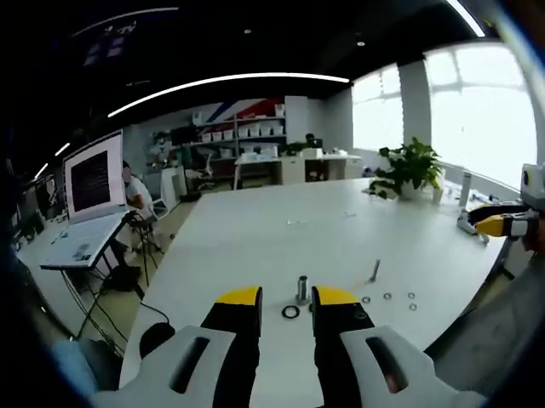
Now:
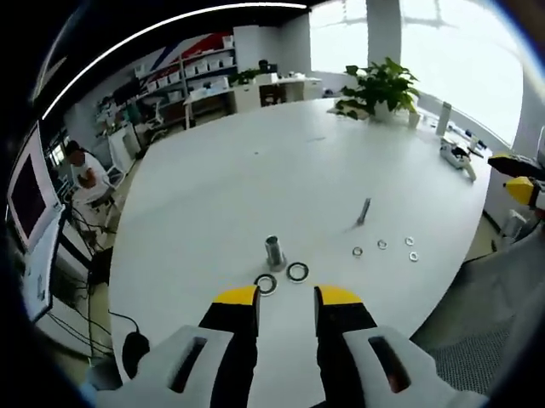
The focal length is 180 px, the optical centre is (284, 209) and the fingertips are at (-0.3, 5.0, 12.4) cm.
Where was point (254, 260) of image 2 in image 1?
[284, 295]
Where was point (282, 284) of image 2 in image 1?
[304, 314]
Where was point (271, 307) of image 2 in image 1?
[292, 330]
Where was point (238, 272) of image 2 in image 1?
[268, 302]
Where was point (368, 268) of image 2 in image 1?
[372, 311]
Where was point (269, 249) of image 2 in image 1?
[300, 285]
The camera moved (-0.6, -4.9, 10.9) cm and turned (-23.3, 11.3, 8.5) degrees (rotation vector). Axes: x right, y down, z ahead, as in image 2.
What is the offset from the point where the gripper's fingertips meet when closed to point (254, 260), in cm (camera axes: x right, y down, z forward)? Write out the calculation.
In image 1: (284, 295)
Lens distortion: too large to triangulate
Depth ≈ 28.2 cm
Right of the camera ≈ -4.9 cm
Down from the camera ≈ 8.4 cm
From the fingertips = (right, down, depth) - fingertips = (-4.9, 8.4, 28.2) - (-0.3, 5.0, 12.4) = (-4.6, 3.4, 15.8) cm
If I closed now, would that point be between the fingertips? no
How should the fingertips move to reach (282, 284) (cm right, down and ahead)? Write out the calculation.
In image 1: (304, 314)
Lens distortion: too large to triangulate
Depth ≈ 25.1 cm
Right of the camera ≈ -0.3 cm
Down from the camera ≈ 11.2 cm
From the fingertips = (right, down, depth) - fingertips = (-0.3, 11.2, 25.1) - (-0.3, 5.0, 12.4) = (0.0, 6.2, 12.7) cm
If I closed now, would that point be between the fingertips? no
